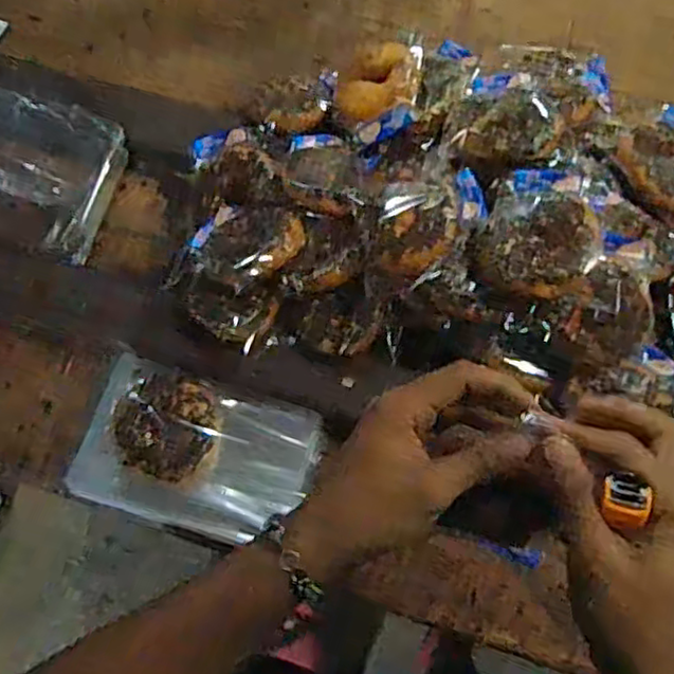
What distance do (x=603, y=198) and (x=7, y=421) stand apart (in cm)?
56.6

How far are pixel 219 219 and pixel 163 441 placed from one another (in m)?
0.196

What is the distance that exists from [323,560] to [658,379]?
0.334m

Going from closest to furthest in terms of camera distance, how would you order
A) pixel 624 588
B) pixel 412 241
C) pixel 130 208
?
pixel 624 588 < pixel 412 241 < pixel 130 208

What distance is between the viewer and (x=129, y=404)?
0.617 metres

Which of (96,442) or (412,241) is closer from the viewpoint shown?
(412,241)

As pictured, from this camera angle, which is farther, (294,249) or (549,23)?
(549,23)

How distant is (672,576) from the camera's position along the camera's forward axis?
1.002 ft

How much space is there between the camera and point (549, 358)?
1.844 ft

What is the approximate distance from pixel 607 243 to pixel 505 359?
0.393 ft

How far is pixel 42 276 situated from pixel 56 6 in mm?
337

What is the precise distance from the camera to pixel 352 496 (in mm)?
352

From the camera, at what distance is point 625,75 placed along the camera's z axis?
740 mm

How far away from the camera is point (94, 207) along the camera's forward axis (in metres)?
0.662

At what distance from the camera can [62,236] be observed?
0.656m

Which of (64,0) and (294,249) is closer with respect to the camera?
(294,249)

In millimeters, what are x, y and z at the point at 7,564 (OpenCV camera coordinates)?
(-603, 416, 1320)

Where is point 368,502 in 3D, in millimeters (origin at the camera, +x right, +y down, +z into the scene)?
(15, 80, 348)

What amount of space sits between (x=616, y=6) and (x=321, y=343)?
1.676 ft

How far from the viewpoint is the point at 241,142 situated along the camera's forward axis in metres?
0.649

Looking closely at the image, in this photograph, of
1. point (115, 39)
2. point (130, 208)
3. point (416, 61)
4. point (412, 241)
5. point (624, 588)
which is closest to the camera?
point (624, 588)

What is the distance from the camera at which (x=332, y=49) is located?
73.3 cm

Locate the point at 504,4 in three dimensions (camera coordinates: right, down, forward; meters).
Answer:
(0.181, -0.360, 0.766)
